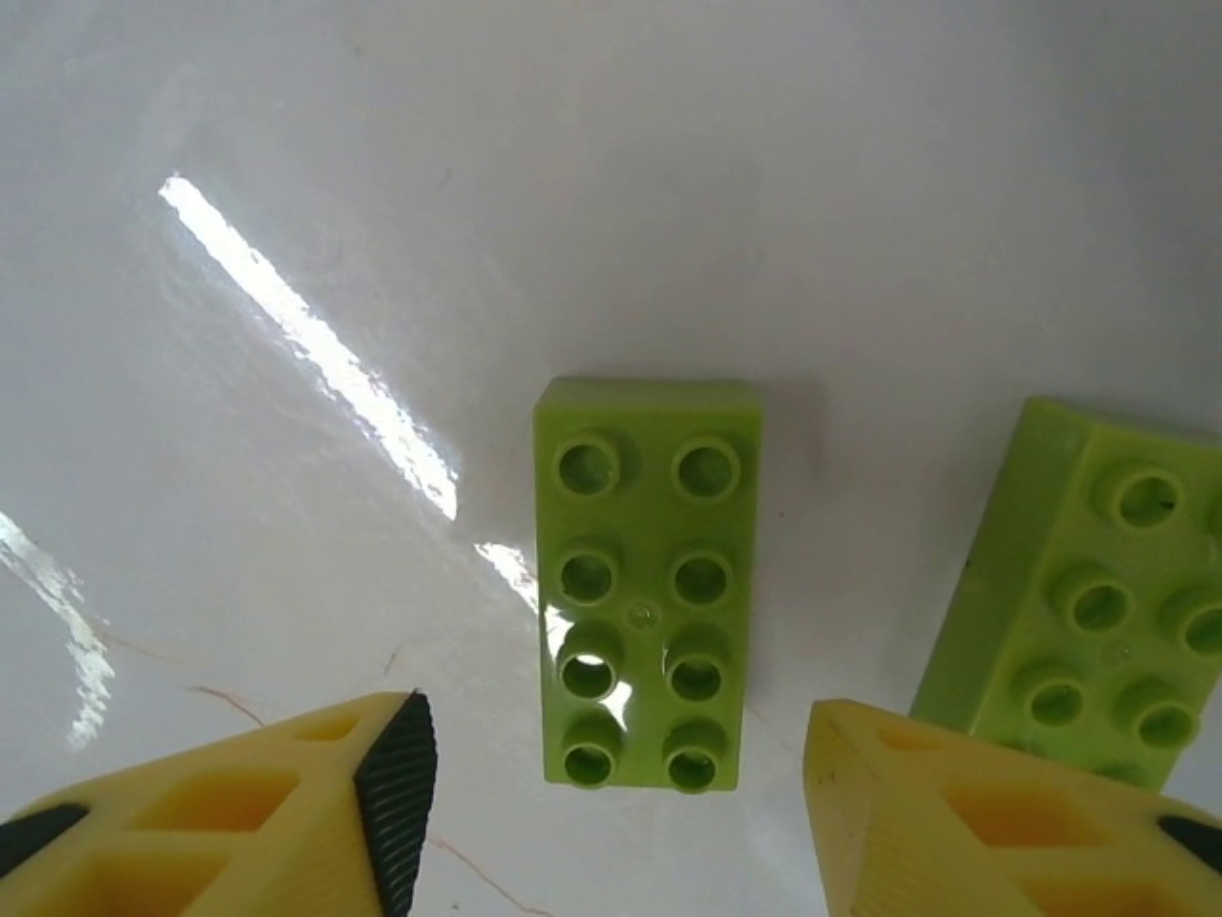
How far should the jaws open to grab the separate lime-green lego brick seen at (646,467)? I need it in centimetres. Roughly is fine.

3 cm.

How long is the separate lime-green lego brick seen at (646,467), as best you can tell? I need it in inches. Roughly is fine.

3 in.

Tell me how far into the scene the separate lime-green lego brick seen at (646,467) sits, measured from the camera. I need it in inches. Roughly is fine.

4 in.

